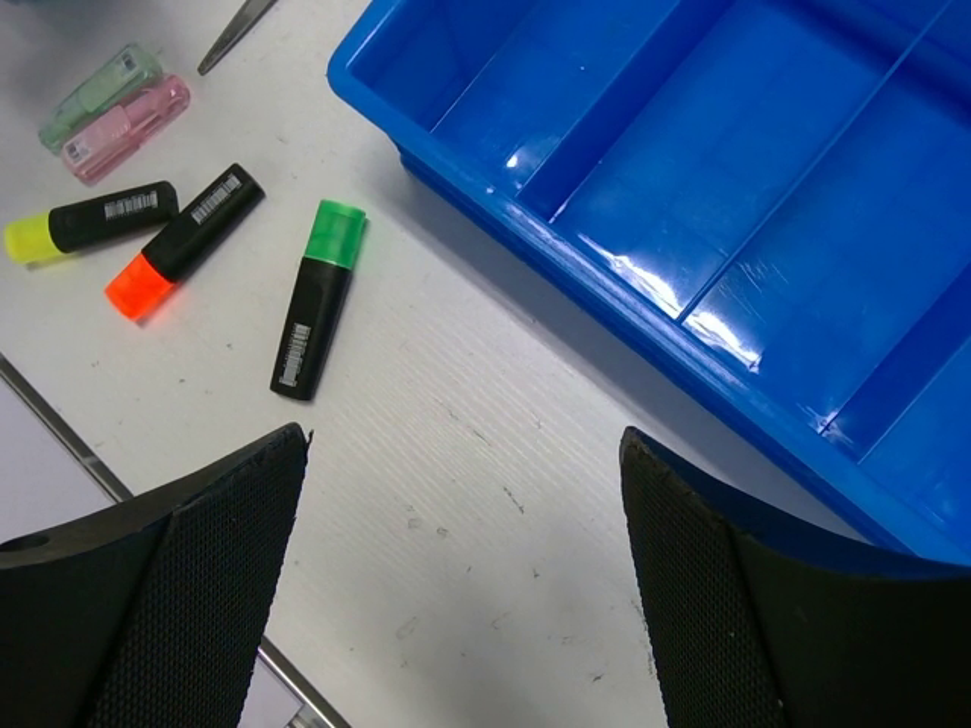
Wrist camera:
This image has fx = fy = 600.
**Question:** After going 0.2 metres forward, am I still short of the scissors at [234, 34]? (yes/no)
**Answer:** Yes.

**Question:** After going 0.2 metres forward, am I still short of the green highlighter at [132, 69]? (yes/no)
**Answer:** Yes.

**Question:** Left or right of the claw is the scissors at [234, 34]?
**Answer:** Left.

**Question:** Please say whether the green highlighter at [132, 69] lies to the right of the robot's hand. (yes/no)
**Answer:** No.

